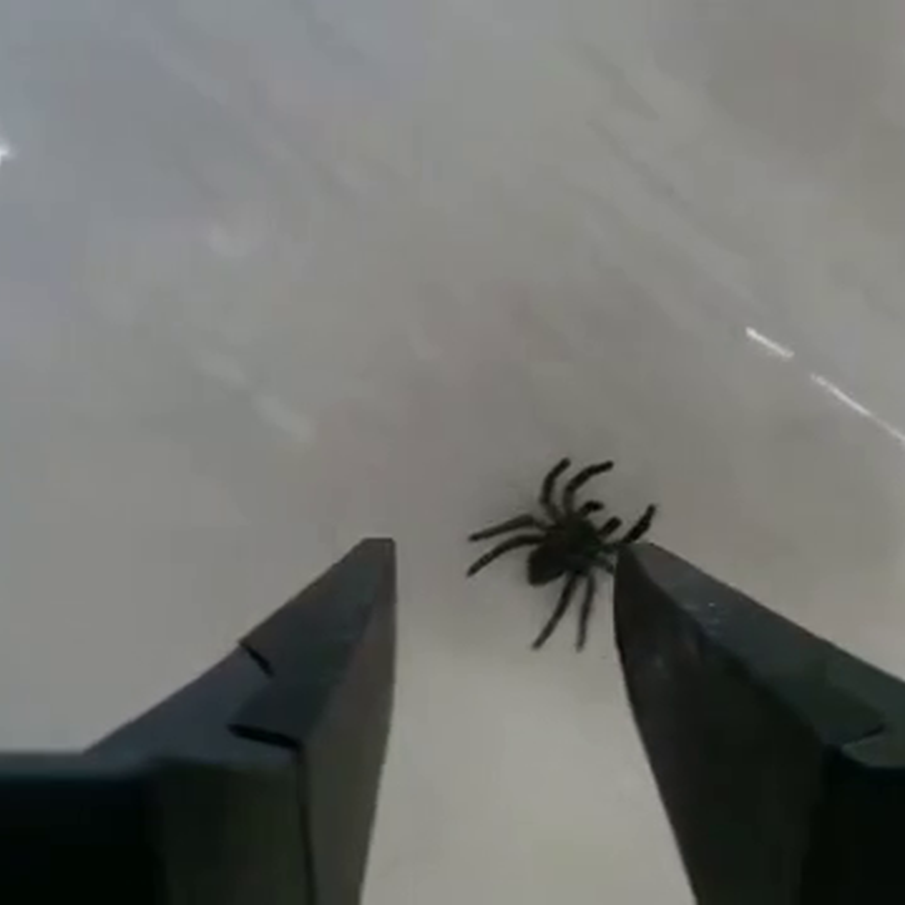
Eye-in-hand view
Say how far the tool tip is from the black spider at pixel column 579, row 549.
Answer:
4.3 cm.
